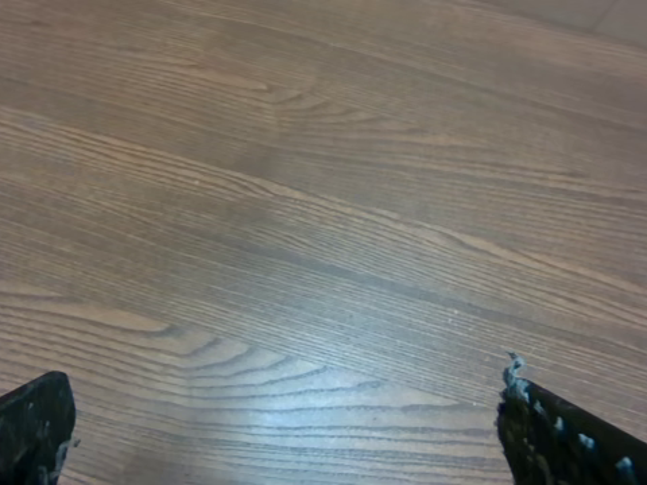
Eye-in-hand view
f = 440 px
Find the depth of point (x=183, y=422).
33.0 cm
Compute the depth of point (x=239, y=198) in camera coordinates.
42.0 cm
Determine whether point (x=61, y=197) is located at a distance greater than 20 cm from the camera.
Yes
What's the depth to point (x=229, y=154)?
43.8 cm
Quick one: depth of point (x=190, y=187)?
41.4 cm
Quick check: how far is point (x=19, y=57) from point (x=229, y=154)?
25.2 cm
